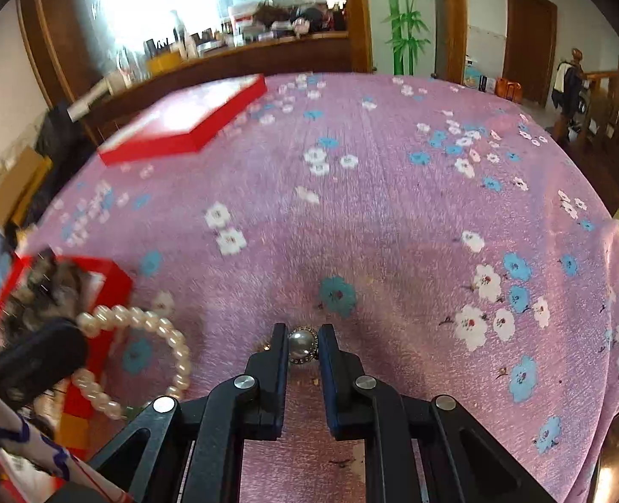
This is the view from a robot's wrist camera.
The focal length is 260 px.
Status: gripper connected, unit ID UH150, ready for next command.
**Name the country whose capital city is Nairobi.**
Kenya

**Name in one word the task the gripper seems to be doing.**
Grasping

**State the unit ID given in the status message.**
The unit ID is UH150.

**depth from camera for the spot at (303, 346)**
roughly 0.124 meters

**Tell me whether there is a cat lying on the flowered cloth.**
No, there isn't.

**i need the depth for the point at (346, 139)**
roughly 0.266 meters

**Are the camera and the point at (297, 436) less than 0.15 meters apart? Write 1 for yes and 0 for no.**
1

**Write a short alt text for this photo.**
A black two-fingered gripper reaches over a purple flowered tablecloth with a pearl bracelet and red-edged boxes nearby.

